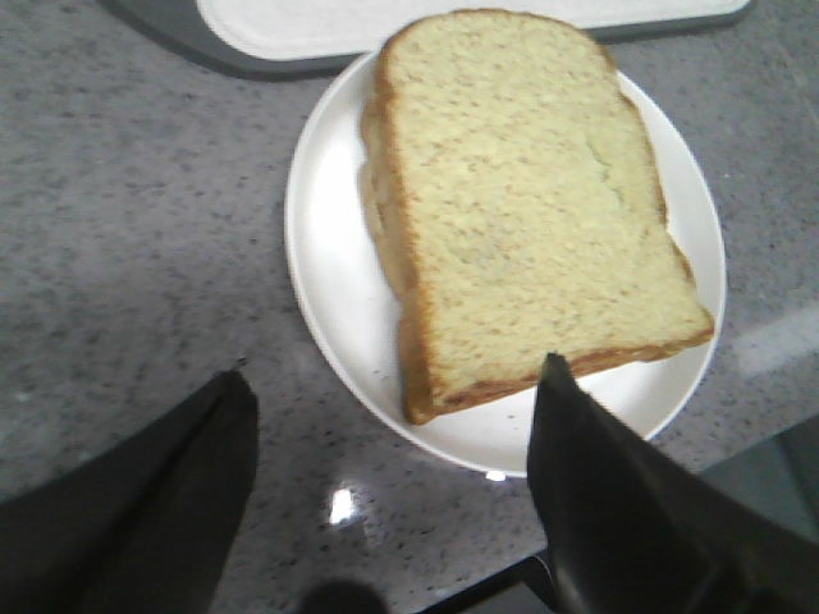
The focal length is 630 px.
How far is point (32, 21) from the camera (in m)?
0.23
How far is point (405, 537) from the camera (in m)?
0.22
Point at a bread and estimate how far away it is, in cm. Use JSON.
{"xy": [525, 205], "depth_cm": 22.2}
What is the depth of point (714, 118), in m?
0.32
